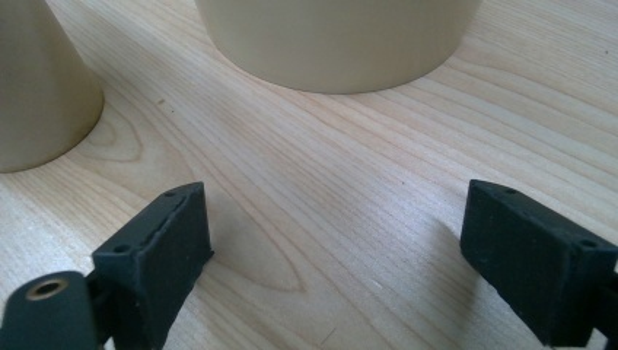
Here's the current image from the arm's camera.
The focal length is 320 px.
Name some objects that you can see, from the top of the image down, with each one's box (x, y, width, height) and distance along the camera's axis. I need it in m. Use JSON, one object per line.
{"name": "beige cup", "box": [0, 0, 103, 172], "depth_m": 0.104}
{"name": "beige cup", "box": [197, 0, 284, 93], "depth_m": 0.114}

